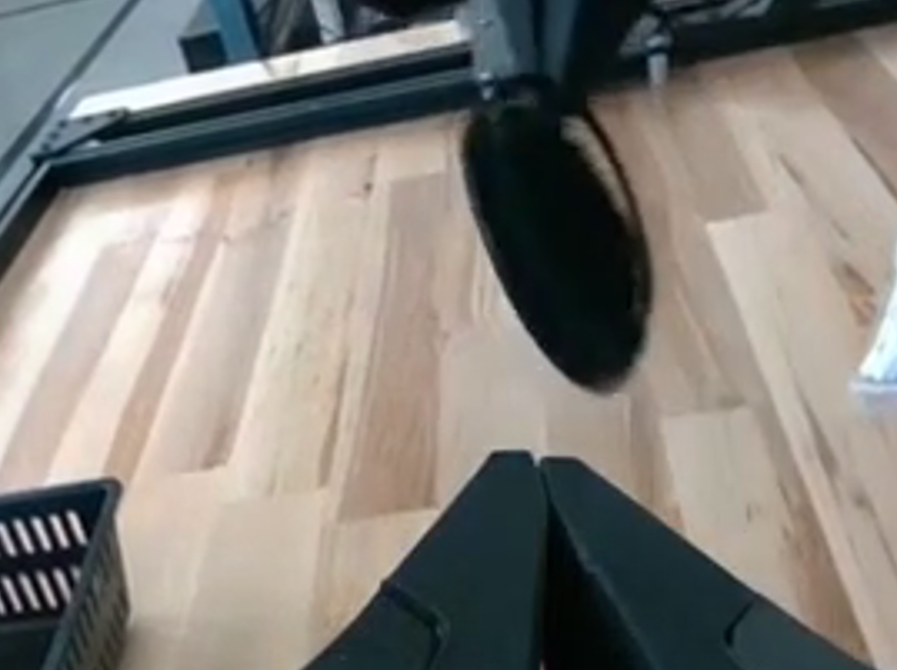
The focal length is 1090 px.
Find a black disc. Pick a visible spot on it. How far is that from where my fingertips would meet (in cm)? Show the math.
Where the fingertips would meet: at (534, 525), depth ≈ 11.0 cm
Black disc: at (565, 238), depth ≈ 24.1 cm
Forward = object depth - fingertip depth = 24.1 - 11.0 = 13.1 cm
Right of the fingertips ≈ 1.9 cm
Down from the fingertips ≈ -4.1 cm
Total distance = sqrt(forward^2 + right^2 + down^2) = sqrt(13.1^2 + 1.9^2 + (-4.1)^2) = 13.9 cm
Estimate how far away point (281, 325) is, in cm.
54.2
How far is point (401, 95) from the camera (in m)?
0.719
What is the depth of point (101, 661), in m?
0.360
